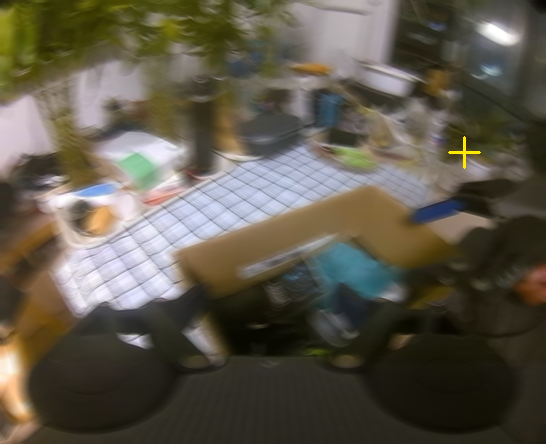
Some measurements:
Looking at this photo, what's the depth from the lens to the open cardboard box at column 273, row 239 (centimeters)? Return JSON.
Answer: {"result_cm": 25.8}
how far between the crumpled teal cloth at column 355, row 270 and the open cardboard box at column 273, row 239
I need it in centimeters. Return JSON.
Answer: {"result_cm": 10.6}
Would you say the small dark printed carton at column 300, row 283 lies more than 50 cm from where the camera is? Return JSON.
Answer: {"result": false}
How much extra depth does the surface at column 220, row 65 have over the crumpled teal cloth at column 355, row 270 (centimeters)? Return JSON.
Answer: {"result_cm": 35.6}
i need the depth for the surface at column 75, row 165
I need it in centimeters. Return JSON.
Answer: {"result_cm": 44.0}
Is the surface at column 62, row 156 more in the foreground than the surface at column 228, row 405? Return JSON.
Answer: {"result": false}
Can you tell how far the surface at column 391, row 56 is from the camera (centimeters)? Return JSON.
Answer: {"result_cm": 106.9}
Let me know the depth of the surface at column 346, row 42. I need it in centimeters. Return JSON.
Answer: {"result_cm": 109.5}
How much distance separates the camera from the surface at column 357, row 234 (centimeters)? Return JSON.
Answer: {"result_cm": 34.7}
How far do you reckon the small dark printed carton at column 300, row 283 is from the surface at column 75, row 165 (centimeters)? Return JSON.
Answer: {"result_cm": 54.8}
